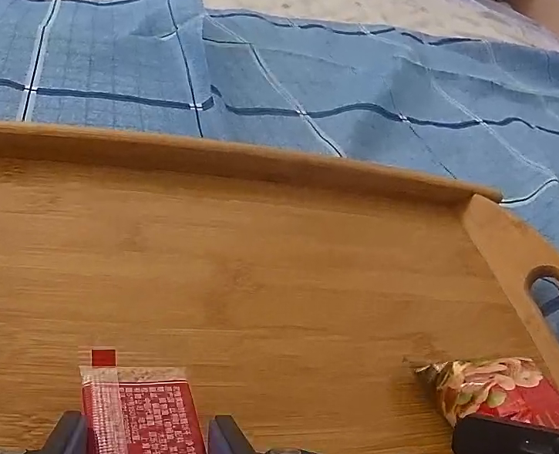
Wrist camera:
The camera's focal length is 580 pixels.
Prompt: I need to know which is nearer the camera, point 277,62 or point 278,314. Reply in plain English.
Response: Point 277,62 and point 278,314 differ in depth, and the closer of them is point 278,314.

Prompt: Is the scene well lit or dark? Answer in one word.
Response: Well-lit

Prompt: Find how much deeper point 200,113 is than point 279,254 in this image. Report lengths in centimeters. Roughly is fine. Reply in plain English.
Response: Point 200,113 sits deeper in the scene than point 279,254, by 9 cm.

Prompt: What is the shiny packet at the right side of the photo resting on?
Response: The packet is resting on the wooden tray.

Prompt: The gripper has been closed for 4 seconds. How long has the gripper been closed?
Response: The gripper has been closed for 4 seconds.

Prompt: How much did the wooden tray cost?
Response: Can't tell from the photo.

